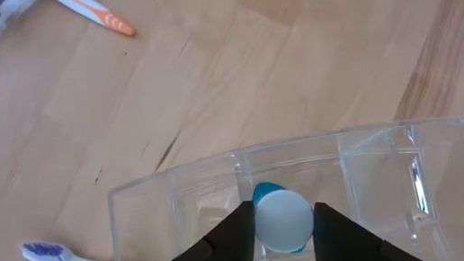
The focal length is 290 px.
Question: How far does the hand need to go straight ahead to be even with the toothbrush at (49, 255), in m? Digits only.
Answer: 0.056

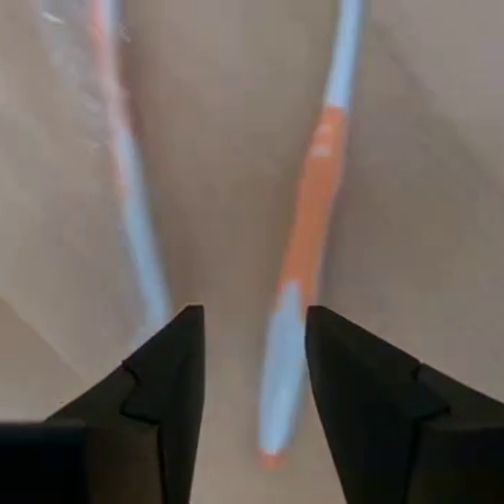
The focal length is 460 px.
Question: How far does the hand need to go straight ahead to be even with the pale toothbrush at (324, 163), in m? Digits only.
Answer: 0.035

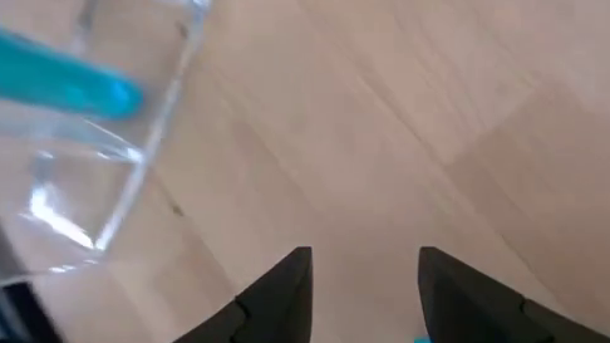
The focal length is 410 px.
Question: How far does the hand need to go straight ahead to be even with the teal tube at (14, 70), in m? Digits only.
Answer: 0.036

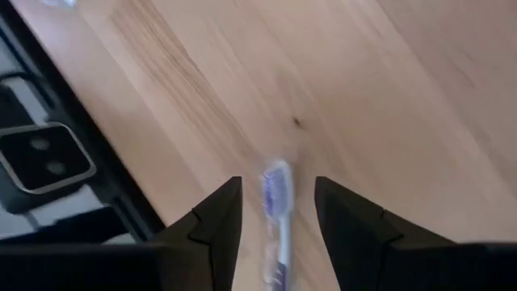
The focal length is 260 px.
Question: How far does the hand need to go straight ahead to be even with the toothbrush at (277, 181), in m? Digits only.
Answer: 0.036

